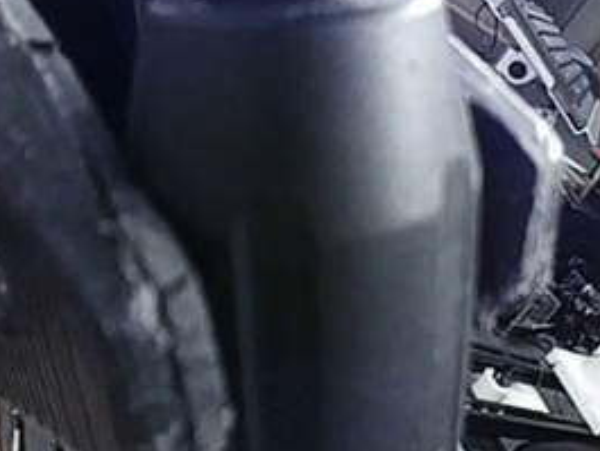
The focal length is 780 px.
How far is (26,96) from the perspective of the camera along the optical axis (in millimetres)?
49

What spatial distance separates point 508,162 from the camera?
0.188 ft

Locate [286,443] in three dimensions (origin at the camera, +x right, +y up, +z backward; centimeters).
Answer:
(-0.1, -1.3, -4.6)

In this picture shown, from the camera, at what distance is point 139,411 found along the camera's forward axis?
43mm

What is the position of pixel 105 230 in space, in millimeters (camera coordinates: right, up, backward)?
(-12, 0, -45)

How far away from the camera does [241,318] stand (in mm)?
44

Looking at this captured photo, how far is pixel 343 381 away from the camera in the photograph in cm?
4.5

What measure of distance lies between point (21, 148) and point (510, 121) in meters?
0.04

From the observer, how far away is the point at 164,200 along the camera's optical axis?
0.04 m

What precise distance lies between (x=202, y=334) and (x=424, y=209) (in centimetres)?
1.4

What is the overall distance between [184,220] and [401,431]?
0.02 metres

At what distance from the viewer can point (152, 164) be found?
0.145ft

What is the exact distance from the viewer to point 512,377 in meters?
1.00

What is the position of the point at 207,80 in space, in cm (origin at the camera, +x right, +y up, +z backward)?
(-0.5, 0.8, -4.1)

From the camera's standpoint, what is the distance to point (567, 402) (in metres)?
1.02
